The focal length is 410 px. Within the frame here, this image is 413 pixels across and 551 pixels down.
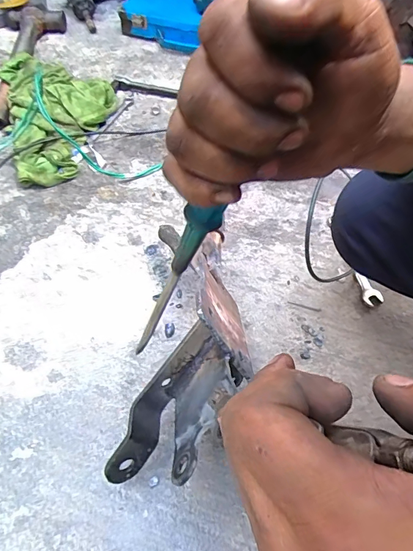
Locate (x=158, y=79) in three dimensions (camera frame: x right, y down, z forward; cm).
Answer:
(-10.3, -42.4, 88.2)

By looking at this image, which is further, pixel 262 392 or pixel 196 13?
pixel 196 13

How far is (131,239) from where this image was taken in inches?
24.31

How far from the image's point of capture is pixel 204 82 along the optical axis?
155 millimetres

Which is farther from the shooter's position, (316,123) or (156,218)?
(156,218)

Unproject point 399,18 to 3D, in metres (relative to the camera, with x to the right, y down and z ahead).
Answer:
(0.445, -0.593, 0.918)

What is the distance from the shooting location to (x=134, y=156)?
2.398ft

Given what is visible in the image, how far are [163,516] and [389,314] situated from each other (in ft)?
1.204

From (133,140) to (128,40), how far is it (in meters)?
0.323

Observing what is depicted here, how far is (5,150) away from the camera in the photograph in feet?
2.357

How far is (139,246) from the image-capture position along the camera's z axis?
610 millimetres

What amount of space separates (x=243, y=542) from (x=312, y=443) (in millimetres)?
344

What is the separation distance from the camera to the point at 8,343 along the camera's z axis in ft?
1.709

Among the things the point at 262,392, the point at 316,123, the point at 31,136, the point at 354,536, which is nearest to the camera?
the point at 354,536

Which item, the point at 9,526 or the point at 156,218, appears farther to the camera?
the point at 156,218

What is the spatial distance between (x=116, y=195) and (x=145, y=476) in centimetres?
42.1

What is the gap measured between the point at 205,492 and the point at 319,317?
0.822ft

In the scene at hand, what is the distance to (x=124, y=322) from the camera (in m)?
0.536

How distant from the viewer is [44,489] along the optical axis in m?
0.431

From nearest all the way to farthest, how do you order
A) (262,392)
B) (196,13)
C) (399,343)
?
1. (262,392)
2. (399,343)
3. (196,13)

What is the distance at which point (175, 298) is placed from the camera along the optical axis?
55.3cm

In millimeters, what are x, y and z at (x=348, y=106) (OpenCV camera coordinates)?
(62, -73, 175)

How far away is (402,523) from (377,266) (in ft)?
1.016
